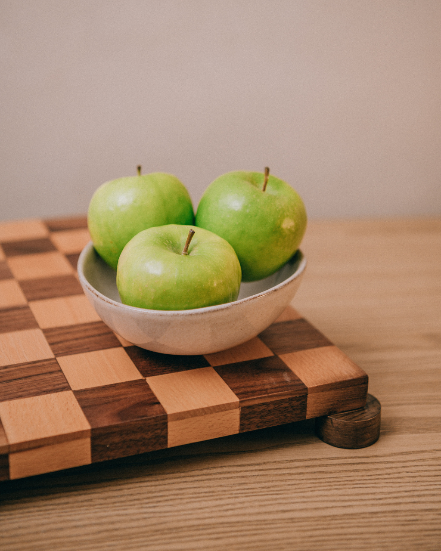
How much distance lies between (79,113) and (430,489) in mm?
1093

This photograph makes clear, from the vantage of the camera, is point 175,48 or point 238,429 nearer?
point 238,429

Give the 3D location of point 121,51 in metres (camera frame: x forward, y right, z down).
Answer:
(1.16, -0.22, -0.49)

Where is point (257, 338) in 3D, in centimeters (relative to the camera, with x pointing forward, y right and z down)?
(51, 4, 6)

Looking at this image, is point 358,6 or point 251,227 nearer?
point 251,227

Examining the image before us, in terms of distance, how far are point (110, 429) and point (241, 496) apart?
11 centimetres

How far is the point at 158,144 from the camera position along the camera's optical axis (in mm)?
1266

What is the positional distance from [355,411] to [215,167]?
93 centimetres

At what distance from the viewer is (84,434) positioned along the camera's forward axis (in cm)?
37

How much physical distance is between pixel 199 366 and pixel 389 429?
18 centimetres

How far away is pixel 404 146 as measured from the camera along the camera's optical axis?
1.33 m

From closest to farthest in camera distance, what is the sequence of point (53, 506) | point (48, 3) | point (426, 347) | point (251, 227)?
point (53, 506), point (251, 227), point (426, 347), point (48, 3)

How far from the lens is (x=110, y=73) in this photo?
1179 millimetres

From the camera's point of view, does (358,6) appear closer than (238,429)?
No

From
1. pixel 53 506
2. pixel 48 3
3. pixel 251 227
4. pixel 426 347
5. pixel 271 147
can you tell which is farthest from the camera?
pixel 271 147

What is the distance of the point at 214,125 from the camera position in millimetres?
1246

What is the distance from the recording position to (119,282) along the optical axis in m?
0.44

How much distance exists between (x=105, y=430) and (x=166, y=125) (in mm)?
987

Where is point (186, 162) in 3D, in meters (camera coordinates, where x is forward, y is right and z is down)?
(1.28, -0.08, -0.27)

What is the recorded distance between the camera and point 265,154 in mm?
1291

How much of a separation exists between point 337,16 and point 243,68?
242 millimetres

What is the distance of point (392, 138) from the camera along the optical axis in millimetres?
1318

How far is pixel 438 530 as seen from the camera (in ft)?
1.22
